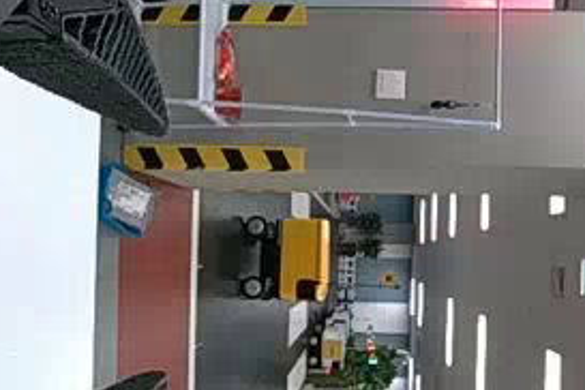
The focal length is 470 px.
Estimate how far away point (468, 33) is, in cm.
199.9
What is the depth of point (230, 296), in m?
3.802
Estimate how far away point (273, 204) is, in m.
5.419
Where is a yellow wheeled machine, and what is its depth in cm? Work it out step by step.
Location: (292, 279)
Endpoints: (285, 298), (288, 219)
Size in the image = √((288 - 285)² + (298 - 219)²) = 79 px
Physical size ≈ 69.7 cm
Distance from the camera = focal length × physical size / size in the image = 470 × 69.7 / 79 = 414.7 cm
